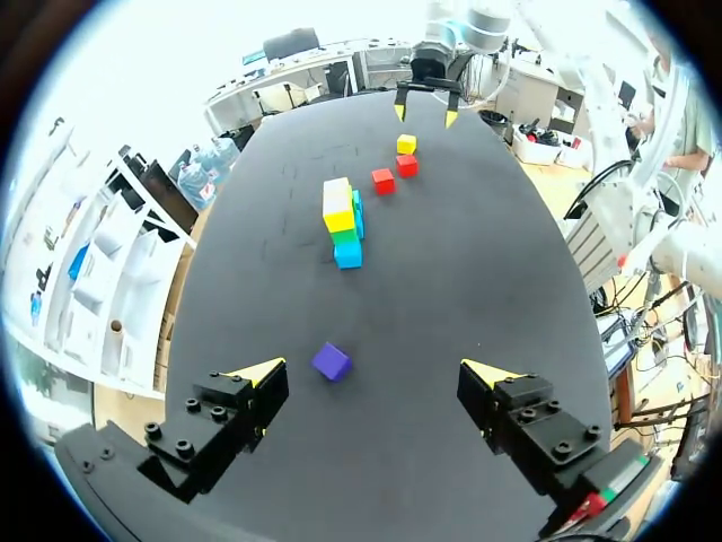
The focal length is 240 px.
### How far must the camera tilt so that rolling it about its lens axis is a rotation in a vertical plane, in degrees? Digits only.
59

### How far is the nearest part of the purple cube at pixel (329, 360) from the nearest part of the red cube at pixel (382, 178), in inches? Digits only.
10

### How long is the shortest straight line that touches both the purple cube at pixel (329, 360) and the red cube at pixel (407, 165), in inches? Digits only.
12

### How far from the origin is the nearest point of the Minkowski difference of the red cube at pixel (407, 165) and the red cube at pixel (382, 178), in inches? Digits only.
1

